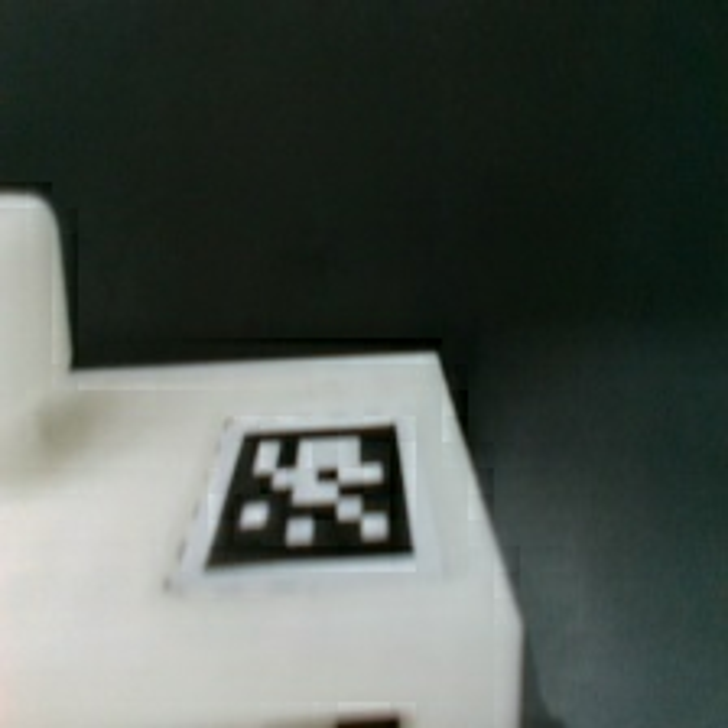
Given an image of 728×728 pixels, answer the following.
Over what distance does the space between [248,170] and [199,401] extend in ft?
0.075

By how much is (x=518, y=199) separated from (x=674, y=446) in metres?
0.040

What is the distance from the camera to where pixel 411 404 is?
0.081 metres

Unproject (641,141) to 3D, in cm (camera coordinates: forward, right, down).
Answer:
(8.6, 4.6, -2.0)

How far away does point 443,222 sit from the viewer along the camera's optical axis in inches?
3.46

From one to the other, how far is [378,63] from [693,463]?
2.80 inches

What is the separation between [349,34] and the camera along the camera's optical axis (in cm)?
8.3

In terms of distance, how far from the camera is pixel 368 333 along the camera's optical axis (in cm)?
9.1

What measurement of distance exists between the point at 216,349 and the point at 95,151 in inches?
1.04

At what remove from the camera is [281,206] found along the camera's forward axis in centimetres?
8.7

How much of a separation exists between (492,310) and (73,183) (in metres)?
0.072

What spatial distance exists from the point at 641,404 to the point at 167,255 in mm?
86

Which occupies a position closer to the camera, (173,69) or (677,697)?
(173,69)

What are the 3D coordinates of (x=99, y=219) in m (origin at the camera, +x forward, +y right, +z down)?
(0.087, -0.046, -0.013)

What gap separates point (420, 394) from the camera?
0.274 ft

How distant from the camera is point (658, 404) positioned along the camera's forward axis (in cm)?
9.4

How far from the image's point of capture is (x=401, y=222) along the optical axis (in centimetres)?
8.8

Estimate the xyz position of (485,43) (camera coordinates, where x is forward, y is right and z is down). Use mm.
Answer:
(83, 19, -29)

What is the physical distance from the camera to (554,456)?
9.5 cm
